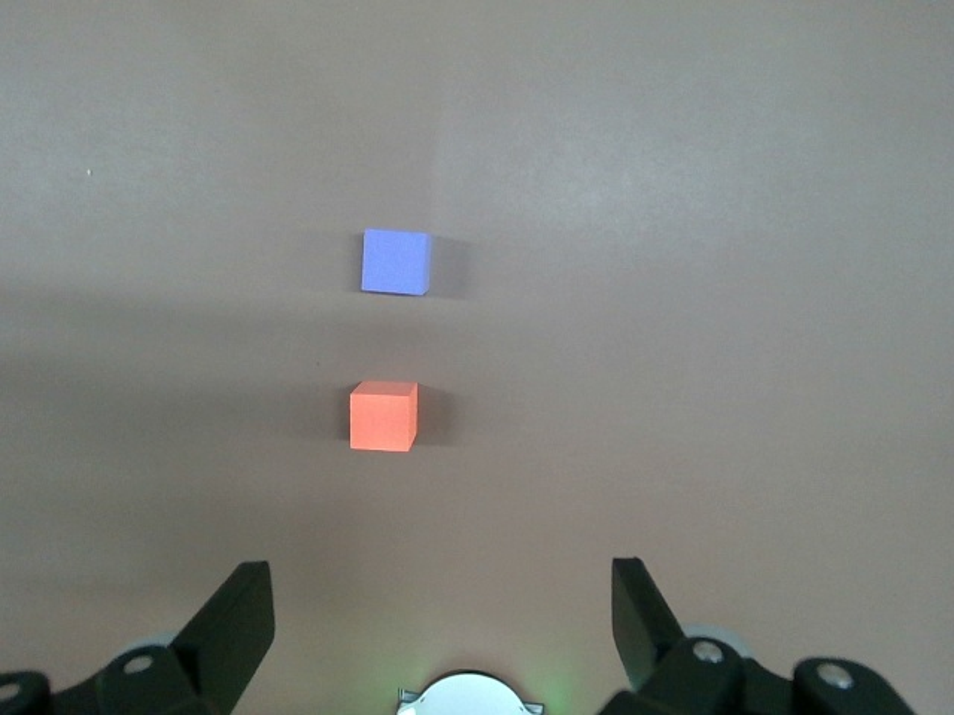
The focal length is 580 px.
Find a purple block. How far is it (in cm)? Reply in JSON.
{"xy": [398, 261], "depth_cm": 56.6}
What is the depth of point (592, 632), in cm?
71.3
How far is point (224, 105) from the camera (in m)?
0.598
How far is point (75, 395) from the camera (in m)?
0.672
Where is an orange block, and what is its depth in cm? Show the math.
Location: (383, 416)
Edge pixels: (383, 382), (383, 450)
Size in pixels = 450 - 382 = 68 px
Physical size ~ 7.3 cm
Distance = focal length * physical size / size in pixels = 580 * 7.3 / 68 = 62.3 cm
